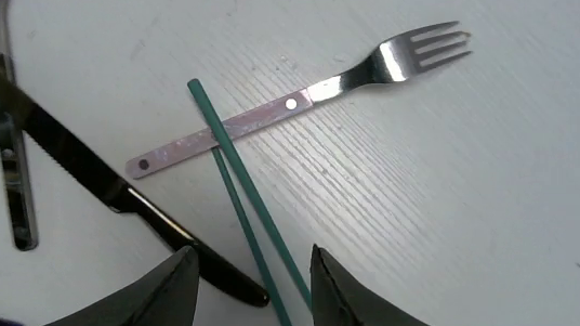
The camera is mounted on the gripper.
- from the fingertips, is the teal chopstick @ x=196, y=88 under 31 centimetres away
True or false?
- true
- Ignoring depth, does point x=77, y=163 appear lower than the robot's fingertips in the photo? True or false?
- false
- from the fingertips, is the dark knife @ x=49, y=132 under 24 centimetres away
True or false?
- true
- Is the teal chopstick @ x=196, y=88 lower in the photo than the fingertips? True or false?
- false
